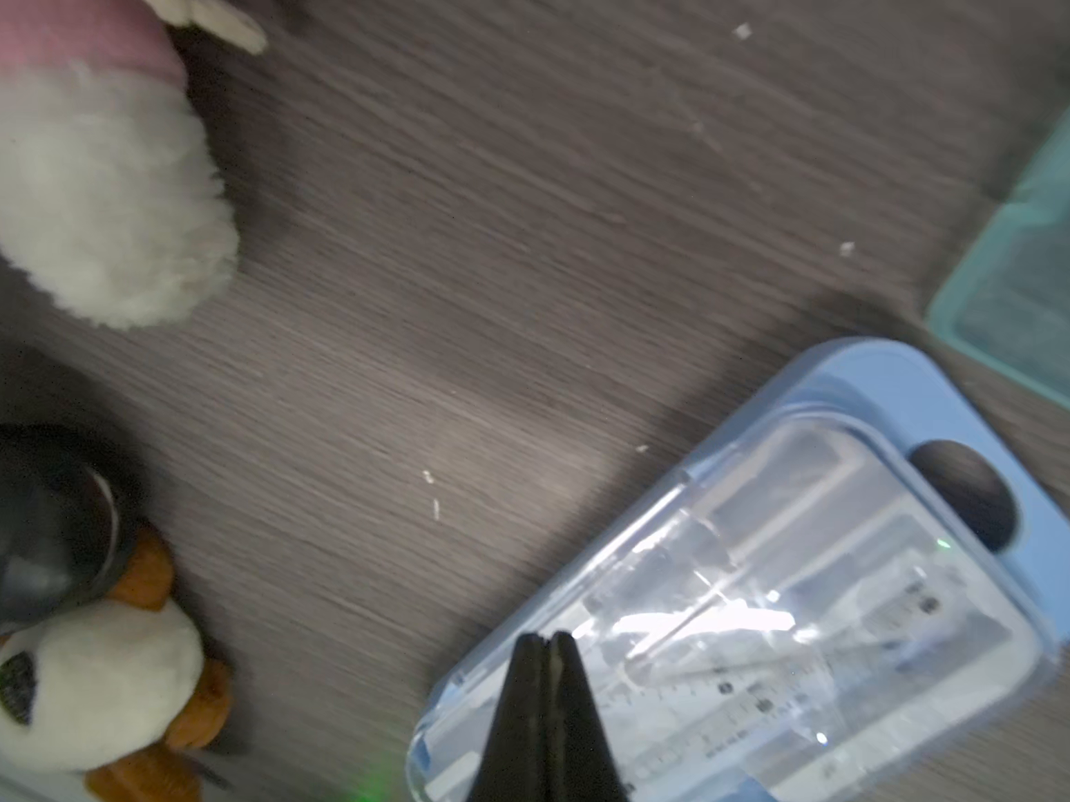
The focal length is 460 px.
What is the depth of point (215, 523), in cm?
15.7
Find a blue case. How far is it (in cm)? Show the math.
Pixel: (793, 595)
Edges: (618, 518), (856, 793)
Size in pixels = sqrt((856 - 618)^2 + (793 - 518)^2) = 364 px
Real size: about 10.6 cm
Depth = focal length * real size / size in pixels = 460 * 10.6 / 364 = 13.4 cm
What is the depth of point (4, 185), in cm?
9.5
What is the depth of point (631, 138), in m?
0.111
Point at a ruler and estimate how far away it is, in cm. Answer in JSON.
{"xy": [744, 704], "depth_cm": 13.4}
